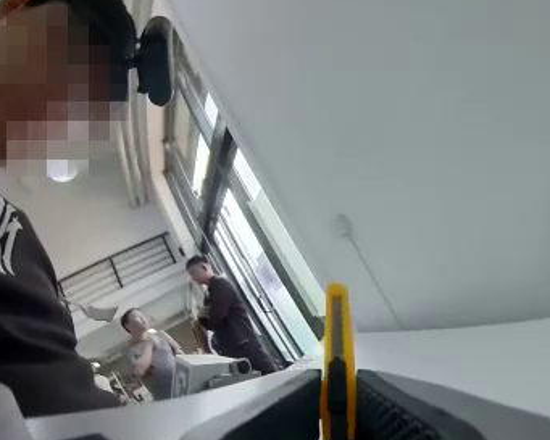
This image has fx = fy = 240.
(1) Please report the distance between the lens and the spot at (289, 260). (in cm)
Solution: 214.8 cm
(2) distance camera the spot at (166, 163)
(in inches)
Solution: 186.1 in
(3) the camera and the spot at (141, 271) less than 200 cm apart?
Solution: no
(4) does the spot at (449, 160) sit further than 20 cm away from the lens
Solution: yes
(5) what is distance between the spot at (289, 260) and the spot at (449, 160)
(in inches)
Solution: 67.6 in
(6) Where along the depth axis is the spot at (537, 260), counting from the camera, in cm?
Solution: 38.8 cm
